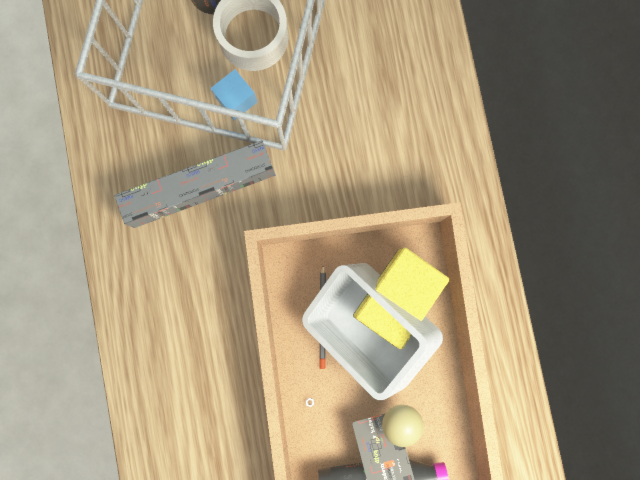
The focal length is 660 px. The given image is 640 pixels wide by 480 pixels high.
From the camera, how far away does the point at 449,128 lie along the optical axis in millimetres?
875

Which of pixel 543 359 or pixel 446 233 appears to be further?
pixel 543 359

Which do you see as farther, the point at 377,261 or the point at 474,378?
the point at 377,261

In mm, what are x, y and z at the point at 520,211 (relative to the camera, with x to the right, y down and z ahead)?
(367, -52, 1214)

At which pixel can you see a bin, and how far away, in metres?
(362, 342), 0.819 metres

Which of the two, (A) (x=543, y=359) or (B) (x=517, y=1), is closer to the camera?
(B) (x=517, y=1)

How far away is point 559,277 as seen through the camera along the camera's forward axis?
1082 millimetres

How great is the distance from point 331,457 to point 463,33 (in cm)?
58.0

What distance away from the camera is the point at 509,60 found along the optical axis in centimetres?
112.1

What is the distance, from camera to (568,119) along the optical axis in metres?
0.932

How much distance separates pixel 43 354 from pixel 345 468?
3.582 feet

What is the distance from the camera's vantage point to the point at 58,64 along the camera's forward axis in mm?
883

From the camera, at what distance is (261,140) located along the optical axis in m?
0.826

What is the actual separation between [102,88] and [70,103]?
0.047 metres

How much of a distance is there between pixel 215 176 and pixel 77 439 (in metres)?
1.072

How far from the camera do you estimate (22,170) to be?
1.669 m

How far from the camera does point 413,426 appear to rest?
29.47 inches

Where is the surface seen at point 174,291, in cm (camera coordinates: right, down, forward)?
(-18.8, 6.7, 85.6)
